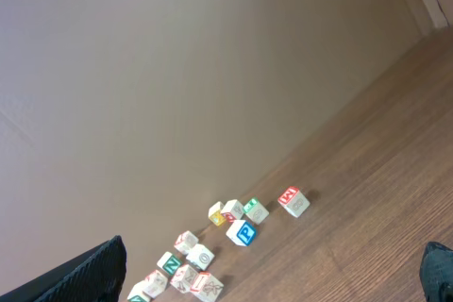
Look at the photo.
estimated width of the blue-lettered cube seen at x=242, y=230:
0.041 meters
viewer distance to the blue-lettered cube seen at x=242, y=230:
0.489 meters
